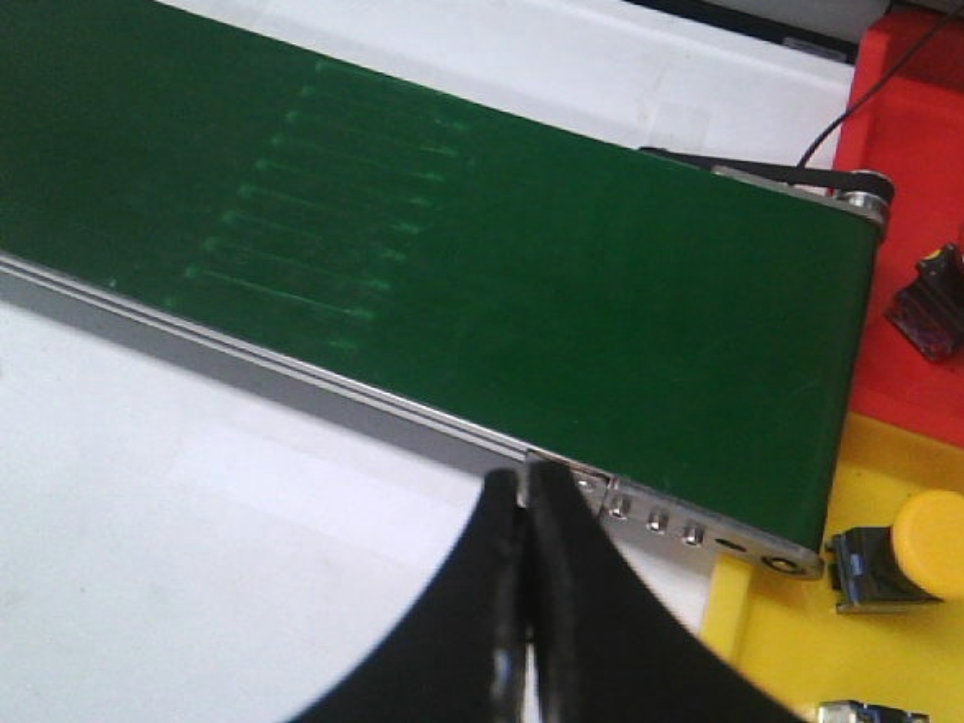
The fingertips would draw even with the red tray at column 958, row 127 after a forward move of 36.3cm.
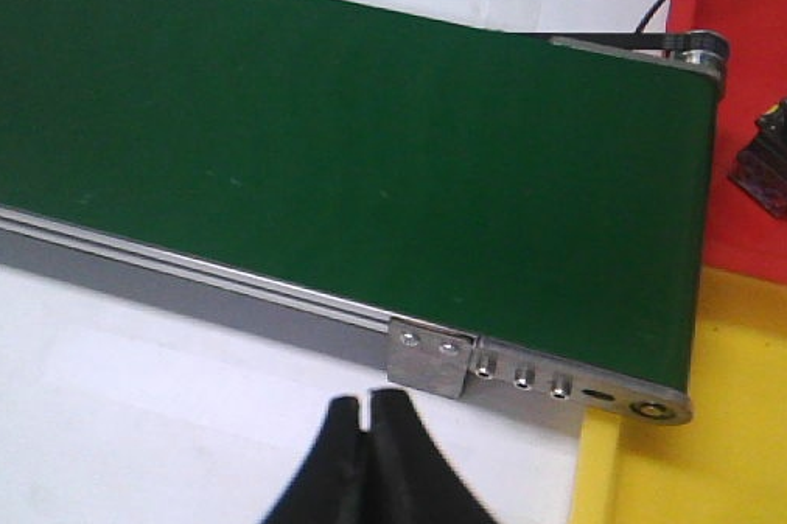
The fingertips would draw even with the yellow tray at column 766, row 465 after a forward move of 17.1cm.
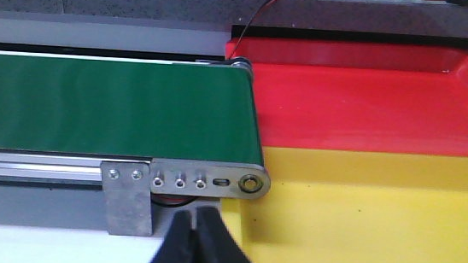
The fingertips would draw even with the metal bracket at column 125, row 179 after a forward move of 16.2cm.
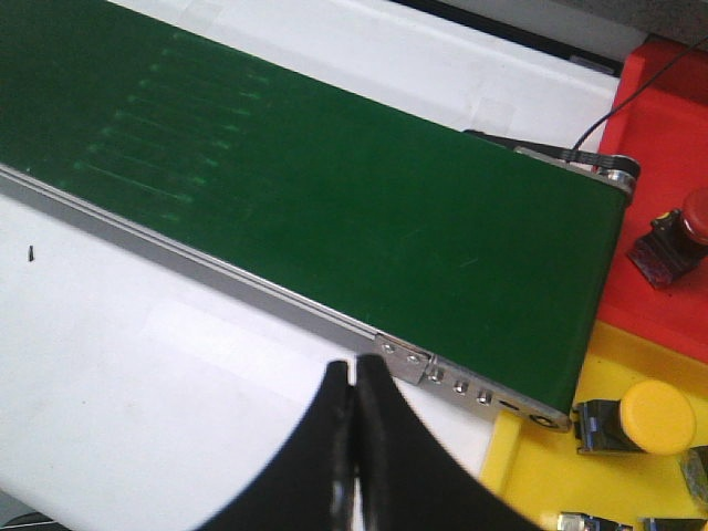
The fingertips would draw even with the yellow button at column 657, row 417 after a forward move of 13.0cm.
